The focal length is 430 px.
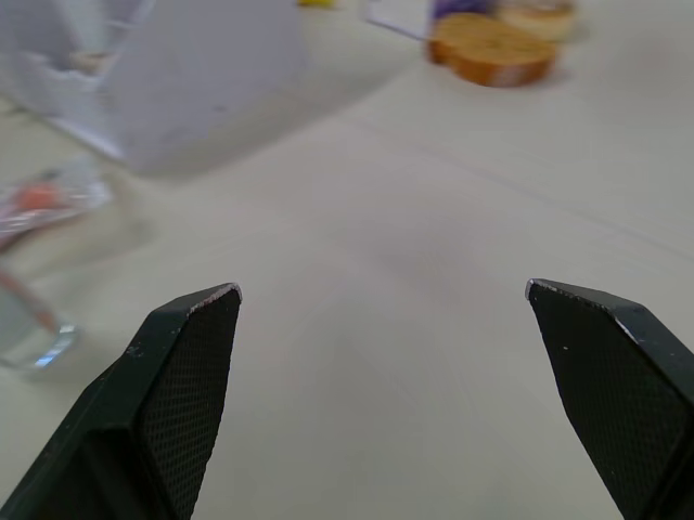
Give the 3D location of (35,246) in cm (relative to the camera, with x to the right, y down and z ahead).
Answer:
(-20.8, -0.8, 27.5)

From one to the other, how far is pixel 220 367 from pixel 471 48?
1.281 feet

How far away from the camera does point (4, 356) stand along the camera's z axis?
0.210 m

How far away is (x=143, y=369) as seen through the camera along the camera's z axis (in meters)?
0.062

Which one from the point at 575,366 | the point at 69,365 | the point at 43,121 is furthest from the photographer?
the point at 43,121

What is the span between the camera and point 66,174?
0.327m

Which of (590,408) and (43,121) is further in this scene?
(43,121)

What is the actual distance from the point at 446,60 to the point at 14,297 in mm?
383

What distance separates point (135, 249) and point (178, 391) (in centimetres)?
23.6

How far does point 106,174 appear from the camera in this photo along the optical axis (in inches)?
12.85

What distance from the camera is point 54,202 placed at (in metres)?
0.301

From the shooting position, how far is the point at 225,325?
0.092m

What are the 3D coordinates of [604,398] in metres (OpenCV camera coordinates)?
(0.044, 0.024, 0.073)

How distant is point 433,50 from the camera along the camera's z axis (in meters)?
0.404

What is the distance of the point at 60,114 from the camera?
347mm

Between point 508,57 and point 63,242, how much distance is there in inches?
14.96

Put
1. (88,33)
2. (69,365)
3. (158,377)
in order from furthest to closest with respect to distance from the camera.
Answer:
1. (88,33)
2. (69,365)
3. (158,377)

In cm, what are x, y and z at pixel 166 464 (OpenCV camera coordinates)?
(-2.7, 3.0, 6.2)

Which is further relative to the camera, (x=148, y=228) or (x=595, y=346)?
(x=148, y=228)

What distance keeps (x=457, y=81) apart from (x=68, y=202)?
347 millimetres

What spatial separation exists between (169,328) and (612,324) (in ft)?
0.243

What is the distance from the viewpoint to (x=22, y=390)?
0.210 meters

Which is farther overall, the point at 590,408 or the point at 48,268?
the point at 48,268
